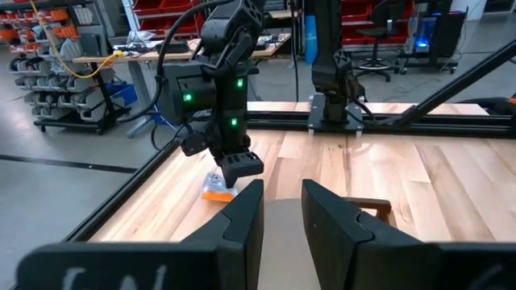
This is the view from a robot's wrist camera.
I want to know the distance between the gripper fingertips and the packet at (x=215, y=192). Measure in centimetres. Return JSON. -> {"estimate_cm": 36.0}
